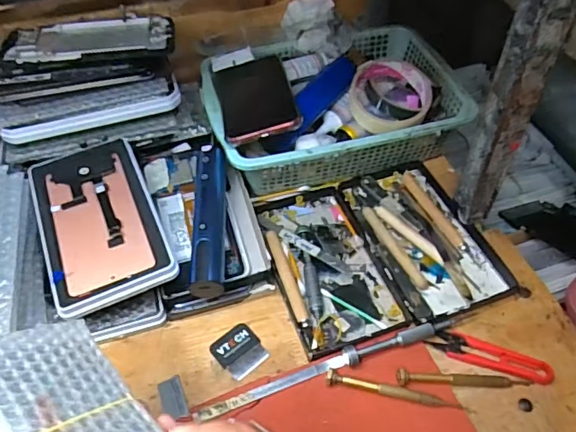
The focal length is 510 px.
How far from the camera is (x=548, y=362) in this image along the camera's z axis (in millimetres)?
431

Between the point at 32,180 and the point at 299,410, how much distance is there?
1.069 feet

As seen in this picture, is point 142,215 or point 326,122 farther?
point 326,122

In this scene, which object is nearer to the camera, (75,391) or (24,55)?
(75,391)

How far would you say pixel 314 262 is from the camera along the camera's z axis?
1.612 feet

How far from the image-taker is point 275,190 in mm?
546

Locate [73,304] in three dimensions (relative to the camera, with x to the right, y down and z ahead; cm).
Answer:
(-17.2, 7.1, 41.4)

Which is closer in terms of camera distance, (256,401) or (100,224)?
(256,401)

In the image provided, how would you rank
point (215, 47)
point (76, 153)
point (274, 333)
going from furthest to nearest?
point (215, 47), point (76, 153), point (274, 333)

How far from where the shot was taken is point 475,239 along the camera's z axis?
50.5cm

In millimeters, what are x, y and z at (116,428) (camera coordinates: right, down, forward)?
(-90, 111, 270)

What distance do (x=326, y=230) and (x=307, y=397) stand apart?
0.16 metres

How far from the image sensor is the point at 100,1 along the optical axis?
51.8cm

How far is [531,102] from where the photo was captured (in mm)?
415

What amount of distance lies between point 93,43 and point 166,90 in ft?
0.25

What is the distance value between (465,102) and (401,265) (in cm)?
19.3

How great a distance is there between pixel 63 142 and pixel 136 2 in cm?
16.0

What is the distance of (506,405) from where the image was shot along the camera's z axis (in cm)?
41.0

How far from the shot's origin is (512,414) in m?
0.41

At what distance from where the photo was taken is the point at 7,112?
0.48m

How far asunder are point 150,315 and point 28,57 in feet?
0.83

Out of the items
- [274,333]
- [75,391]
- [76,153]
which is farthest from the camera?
[76,153]

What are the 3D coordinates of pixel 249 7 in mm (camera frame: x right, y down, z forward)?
(-41, -228, 562)
